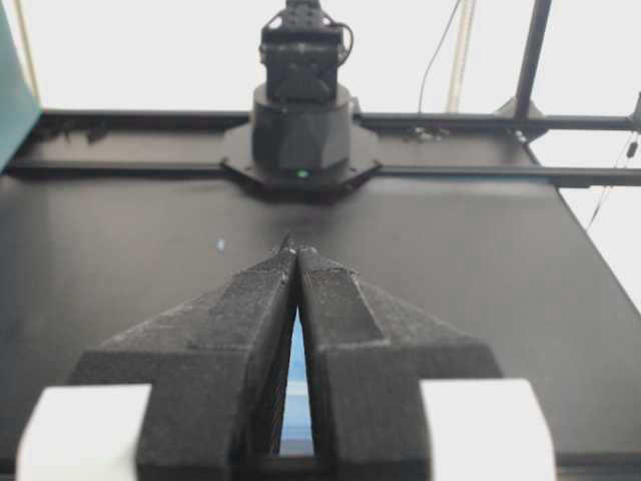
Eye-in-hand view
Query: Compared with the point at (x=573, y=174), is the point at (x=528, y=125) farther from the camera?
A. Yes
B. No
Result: A
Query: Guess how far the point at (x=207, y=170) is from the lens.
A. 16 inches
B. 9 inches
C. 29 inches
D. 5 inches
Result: C
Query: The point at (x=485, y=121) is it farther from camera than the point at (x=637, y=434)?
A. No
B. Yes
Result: B
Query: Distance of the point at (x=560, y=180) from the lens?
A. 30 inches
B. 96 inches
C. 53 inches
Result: A
